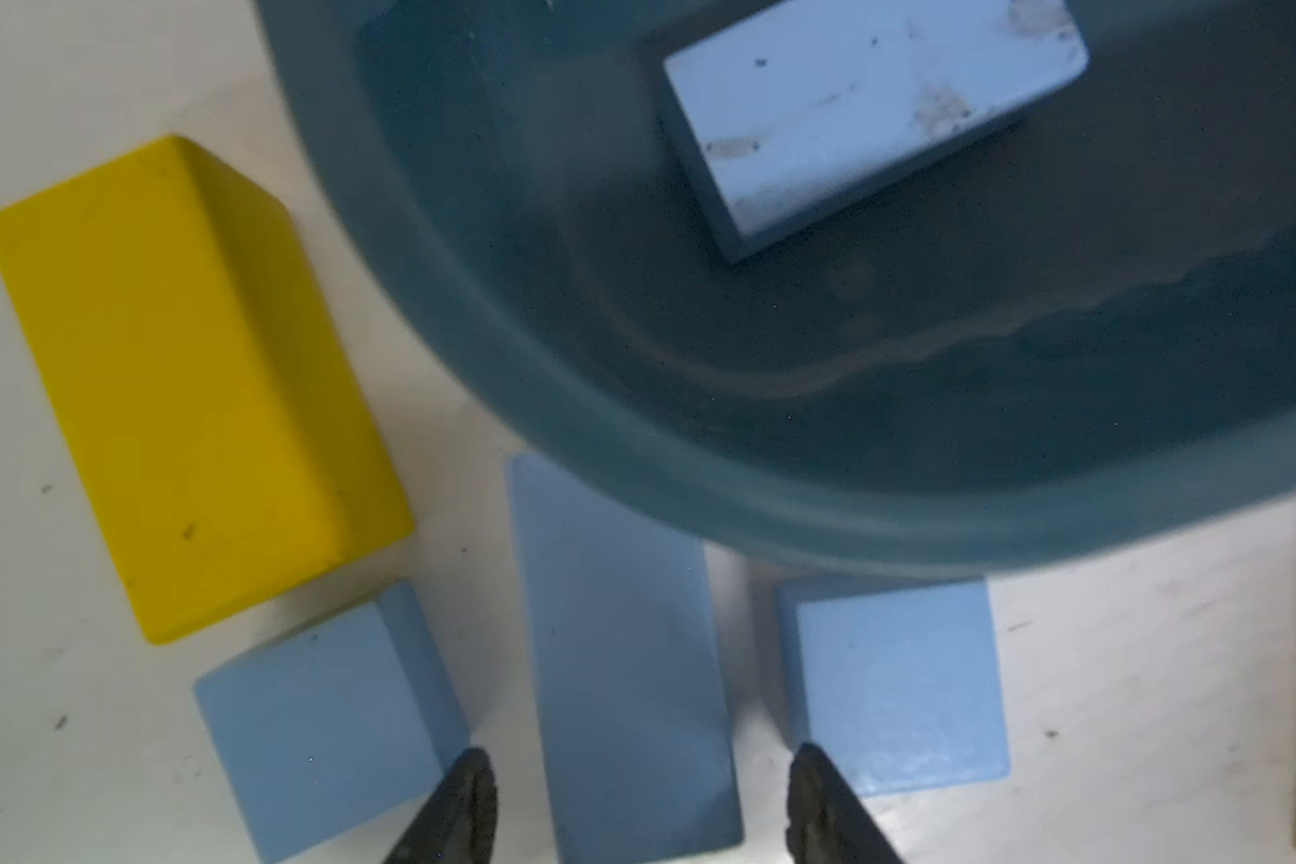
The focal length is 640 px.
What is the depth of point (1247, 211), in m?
0.112
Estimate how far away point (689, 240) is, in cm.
11.1
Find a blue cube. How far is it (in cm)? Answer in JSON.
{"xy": [892, 679], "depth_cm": 9.7}
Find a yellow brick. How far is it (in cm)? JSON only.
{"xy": [155, 269], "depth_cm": 8.2}
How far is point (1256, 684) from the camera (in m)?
0.113
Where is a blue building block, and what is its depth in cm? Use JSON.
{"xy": [331, 710], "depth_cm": 9.5}
